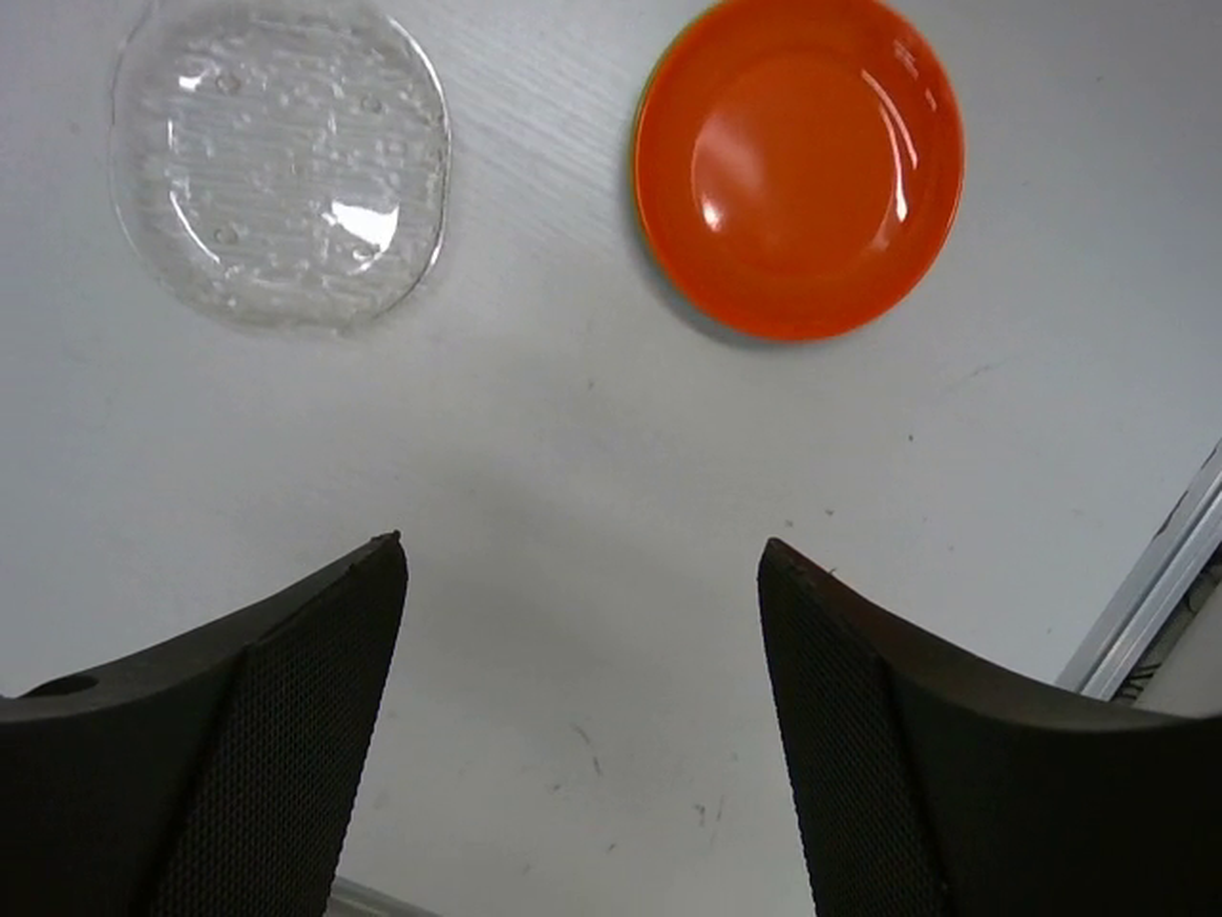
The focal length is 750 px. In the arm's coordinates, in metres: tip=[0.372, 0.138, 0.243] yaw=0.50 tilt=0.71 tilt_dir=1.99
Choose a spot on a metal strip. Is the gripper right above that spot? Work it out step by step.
Metal strip: pixel (1186, 543)
Spot straight below the gripper: (566, 419)
Gap right in the image ≈ 0.351 m
Gap up in the image ≈ -0.070 m
Image right, in the arm's axes = (cos(yaw), sin(yaw)) = (cos(0.50), sin(0.50)) = (0.878, 0.479)
Image up, in the arm's axes = (-sin(yaw), cos(yaw)) = (-0.479, 0.878)
Move = gap right * image right + gap up * image up = 0.351 * (0.878, 0.479) + (-0.070) * (-0.479, 0.878) = (0.342, 0.107) m
Goal = tip + move = (0.372, 0.138) + (0.342, 0.107) = (0.714, 0.245) m
Length of the move = sqrt(0.342^2 + 0.107^2) = 0.358 m
Lined up (within 0.02 m)? 0.358 >= 0.02, so no
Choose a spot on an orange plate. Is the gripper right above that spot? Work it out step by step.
Orange plate: pixel (799, 144)
Spot straight below the gripper: (566, 419)
Gap right in the image ≈ 0.108 m
Gap up in the image ≈ 0.130 m
Image right, in the arm's axes = (cos(yaw), sin(yaw)) = (cos(0.50), sin(0.50)) = (0.878, 0.479)
Image up, in the arm's axes = (-sin(yaw), cos(yaw)) = (-0.479, 0.878)
Move = gap right * image right + gap up * image up = 0.108 * (0.878, 0.479) + 0.130 * (-0.479, 0.878) = (0.033, 0.166) m
Goal = tip + move = (0.372, 0.138) + (0.033, 0.166) = (0.405, 0.304) m
Length of the move = sqrt(0.033^2 + 0.166^2) = 0.169 m
Lined up (within 0.02 m)? 0.169 >= 0.02, so no
